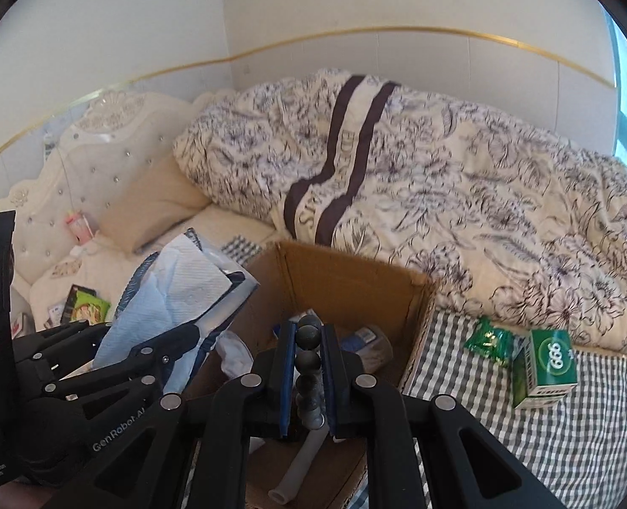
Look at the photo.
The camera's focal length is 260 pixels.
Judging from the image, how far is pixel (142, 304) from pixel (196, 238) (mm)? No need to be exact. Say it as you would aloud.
Sixty millimetres

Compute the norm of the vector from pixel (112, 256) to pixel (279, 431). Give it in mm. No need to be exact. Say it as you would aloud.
Eight hundred sixty millimetres

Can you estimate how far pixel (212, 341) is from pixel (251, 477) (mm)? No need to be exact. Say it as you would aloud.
Two hundred fourteen millimetres

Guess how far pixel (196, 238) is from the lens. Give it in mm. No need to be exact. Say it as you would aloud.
One hundred seventy-one millimetres

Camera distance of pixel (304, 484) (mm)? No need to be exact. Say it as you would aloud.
Two hundred thirteen millimetres

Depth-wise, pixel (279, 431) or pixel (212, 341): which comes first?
Pixel (279, 431)

